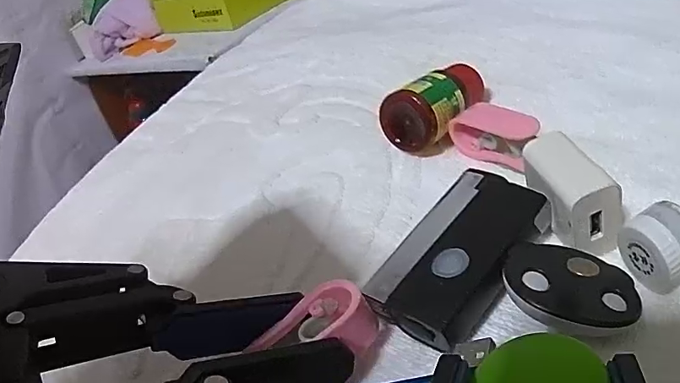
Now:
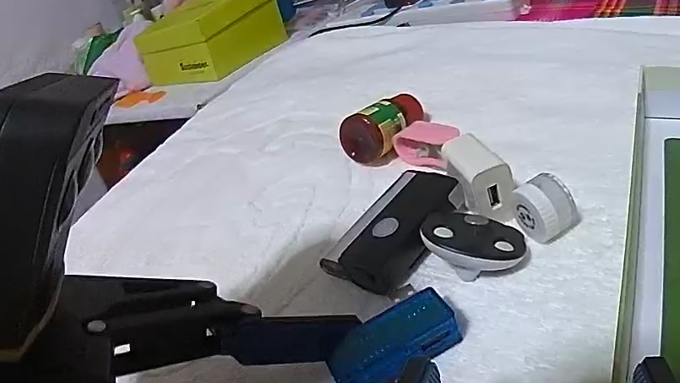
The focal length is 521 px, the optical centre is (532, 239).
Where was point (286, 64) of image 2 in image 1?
[309, 15]
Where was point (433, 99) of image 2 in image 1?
[491, 69]
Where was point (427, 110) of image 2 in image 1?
[488, 86]
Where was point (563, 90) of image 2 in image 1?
[652, 73]
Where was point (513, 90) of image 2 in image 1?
[590, 66]
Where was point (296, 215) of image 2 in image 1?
[320, 216]
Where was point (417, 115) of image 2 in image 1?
[478, 94]
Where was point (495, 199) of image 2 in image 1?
[596, 228]
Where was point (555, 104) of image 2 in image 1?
[646, 90]
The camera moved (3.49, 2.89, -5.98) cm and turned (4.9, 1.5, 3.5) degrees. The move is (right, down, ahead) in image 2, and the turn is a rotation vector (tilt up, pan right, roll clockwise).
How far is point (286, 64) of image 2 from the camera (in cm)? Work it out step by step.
In image 1: (309, 15)
Lens distortion: too large to triangulate
Depth by eye ≈ 49.5 cm
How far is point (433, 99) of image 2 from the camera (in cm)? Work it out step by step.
In image 1: (491, 69)
Lens distortion: too large to triangulate
Depth by eye ≈ 36.7 cm
